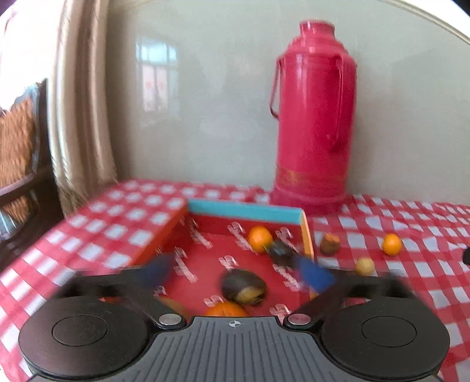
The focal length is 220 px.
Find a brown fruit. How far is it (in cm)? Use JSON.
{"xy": [330, 244], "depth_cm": 27.8}
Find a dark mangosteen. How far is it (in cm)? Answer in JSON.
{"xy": [243, 286], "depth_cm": 17.8}
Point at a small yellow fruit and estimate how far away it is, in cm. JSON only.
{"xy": [365, 266], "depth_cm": 23.3}
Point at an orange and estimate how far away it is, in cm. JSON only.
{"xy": [391, 244], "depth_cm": 26.3}
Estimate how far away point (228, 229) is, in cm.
31.8
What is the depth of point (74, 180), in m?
0.485
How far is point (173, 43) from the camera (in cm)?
43.7
